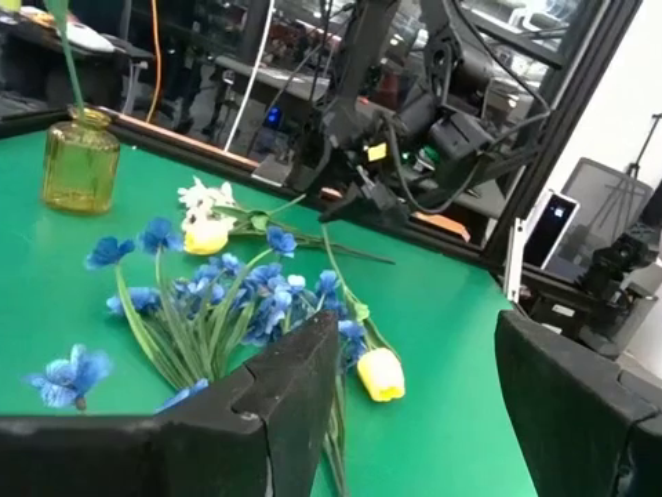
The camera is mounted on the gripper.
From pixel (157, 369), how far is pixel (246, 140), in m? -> About 0.944 metres, straight-line.
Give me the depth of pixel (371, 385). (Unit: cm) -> Somewhere near 36.0 centimetres.
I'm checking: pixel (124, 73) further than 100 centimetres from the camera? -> yes
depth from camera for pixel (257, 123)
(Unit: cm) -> Somewhere near 118.4 centimetres.
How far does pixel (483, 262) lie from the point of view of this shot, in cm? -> Around 80.6 centimetres.
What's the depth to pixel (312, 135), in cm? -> 70.5 centimetres from the camera.
